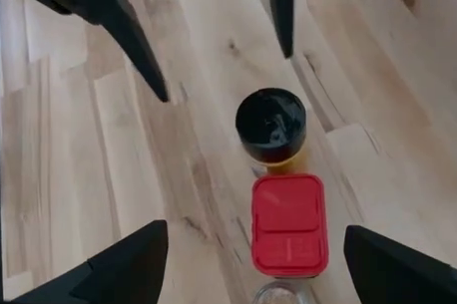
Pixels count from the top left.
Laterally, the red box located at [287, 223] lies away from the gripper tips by 3 cm to the right.
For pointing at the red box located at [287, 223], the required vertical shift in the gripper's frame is down.
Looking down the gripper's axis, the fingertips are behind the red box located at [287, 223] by 9 cm.
